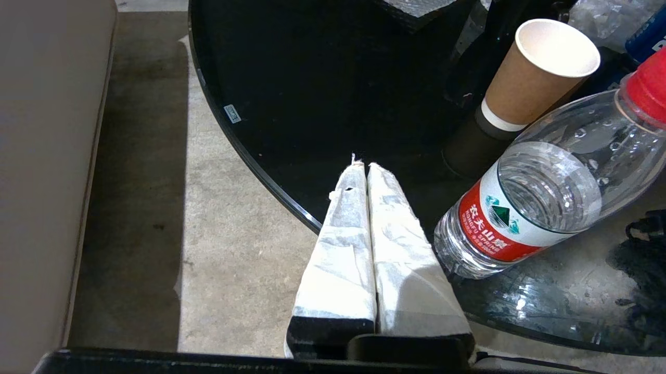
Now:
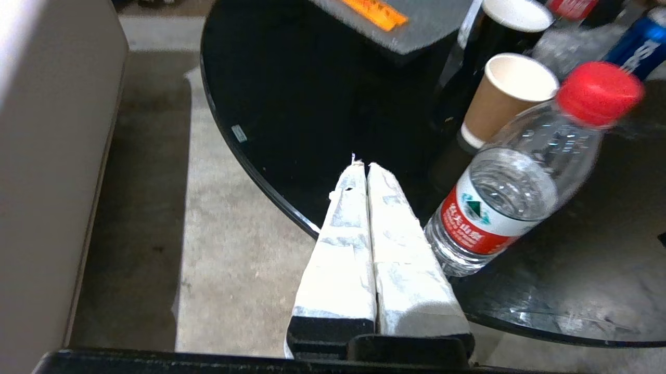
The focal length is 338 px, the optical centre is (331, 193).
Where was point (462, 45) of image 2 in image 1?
[485, 6]
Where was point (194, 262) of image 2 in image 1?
[196, 239]
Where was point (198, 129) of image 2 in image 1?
[196, 99]
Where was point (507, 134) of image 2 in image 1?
[549, 128]
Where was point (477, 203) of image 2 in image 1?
[506, 210]
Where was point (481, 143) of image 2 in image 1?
[504, 124]
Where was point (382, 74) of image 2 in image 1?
[393, 40]
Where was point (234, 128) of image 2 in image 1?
[227, 107]
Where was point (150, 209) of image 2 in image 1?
[149, 185]
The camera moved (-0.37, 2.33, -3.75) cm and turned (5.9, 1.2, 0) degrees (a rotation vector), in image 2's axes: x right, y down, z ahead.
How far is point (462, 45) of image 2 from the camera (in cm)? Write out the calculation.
Match in image 1: (485, 6)
Lens distortion: small
With the camera's turn undone = (485, 6) rotated by (-5.9, -1.2, 0) degrees = (469, 51)
Shift in x = 469 - 462 = 7 px, too small to triangulate
Depth by eye ~ 56.2 cm
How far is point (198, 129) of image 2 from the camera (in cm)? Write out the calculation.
Match in image 1: (196, 99)
Lens distortion: small
With the camera's turn undone = (196, 99) rotated by (-5.9, -1.2, 0) degrees = (191, 135)
Shift in x = 191 - 198 = -7 px, too small to triangulate
Depth by eye ~ 95.8 cm
